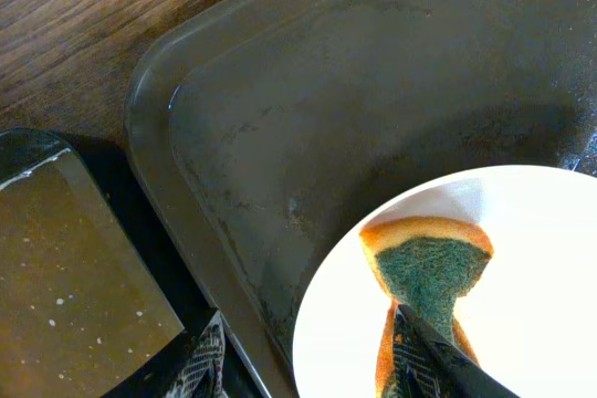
vertical aim offset for the small tray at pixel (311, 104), gripper frame ... up by 4 cm
gripper approach offset of the white plate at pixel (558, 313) ... 7 cm
hand lateral shift for the white plate ... right by 13 cm
forward distance from fingertips along the approach axis to the small tray ... 10 cm
